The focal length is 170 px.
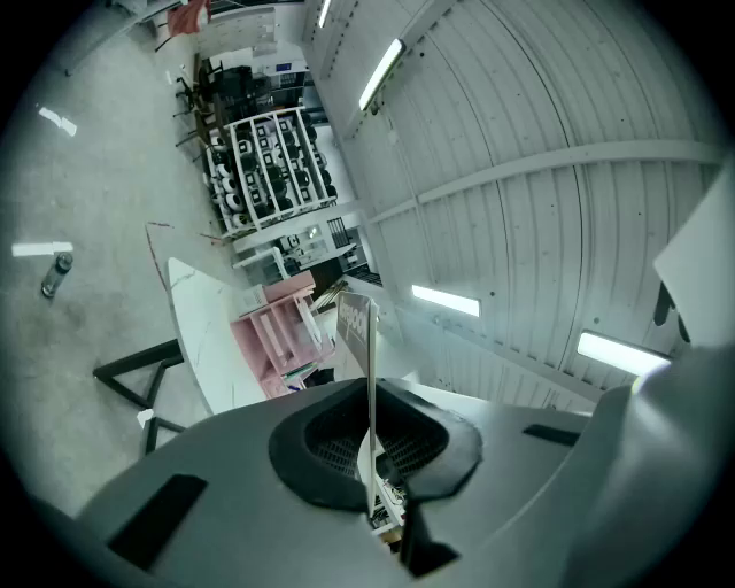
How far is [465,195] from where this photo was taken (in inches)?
66.30

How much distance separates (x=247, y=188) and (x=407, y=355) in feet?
16.042

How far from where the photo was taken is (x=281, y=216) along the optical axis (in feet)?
8.784

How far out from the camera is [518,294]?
5.153 ft

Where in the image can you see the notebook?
(357, 329)

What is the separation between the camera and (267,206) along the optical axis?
254.7 cm

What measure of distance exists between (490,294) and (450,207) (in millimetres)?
1215

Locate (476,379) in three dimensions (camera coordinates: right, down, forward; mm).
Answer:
(1970, 1583, 2687)

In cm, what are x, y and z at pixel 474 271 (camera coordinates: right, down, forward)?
(137.1, -28.1, 202.1)

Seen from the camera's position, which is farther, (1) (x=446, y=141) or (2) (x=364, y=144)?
(2) (x=364, y=144)

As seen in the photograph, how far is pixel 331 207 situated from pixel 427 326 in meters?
3.173

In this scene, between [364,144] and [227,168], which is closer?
[227,168]

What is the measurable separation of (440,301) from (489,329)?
830mm

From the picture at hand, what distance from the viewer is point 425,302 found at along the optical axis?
3324 millimetres

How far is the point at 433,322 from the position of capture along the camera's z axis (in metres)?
3.052

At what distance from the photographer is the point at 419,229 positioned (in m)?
2.633

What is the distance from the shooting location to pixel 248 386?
0.440 meters

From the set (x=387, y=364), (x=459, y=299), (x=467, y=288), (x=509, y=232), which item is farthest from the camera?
(x=387, y=364)
